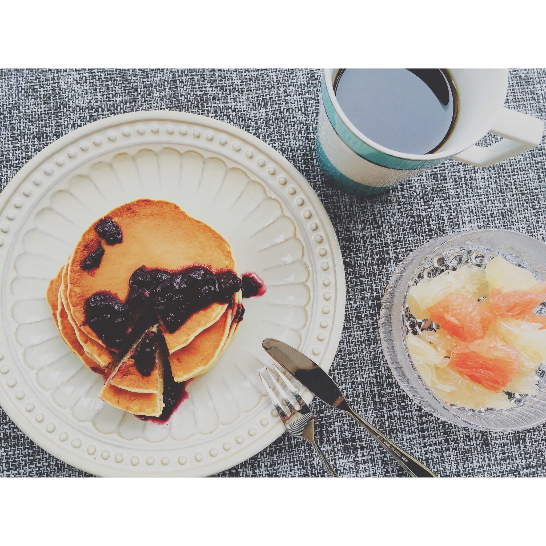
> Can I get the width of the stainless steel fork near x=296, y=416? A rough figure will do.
19 millimetres
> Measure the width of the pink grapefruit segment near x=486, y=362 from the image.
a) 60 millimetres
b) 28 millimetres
b
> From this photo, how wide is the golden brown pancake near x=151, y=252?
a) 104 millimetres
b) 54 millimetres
a
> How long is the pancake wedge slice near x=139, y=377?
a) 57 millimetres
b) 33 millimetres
a
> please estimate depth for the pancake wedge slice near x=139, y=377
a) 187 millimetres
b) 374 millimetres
b
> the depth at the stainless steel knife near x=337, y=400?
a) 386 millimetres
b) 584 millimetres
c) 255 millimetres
a
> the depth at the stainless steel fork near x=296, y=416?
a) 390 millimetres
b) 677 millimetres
a
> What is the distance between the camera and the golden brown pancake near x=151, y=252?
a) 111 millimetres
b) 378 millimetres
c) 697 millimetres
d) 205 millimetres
b
